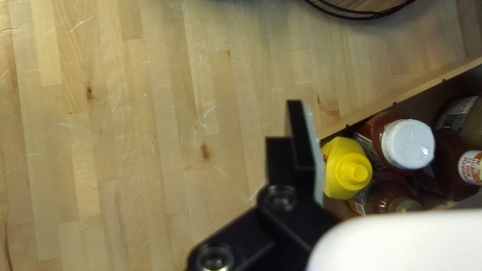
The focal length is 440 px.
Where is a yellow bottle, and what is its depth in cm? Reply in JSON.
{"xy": [347, 171], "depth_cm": 44.6}
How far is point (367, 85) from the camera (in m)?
0.620
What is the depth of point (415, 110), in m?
0.601
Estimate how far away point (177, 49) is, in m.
0.600
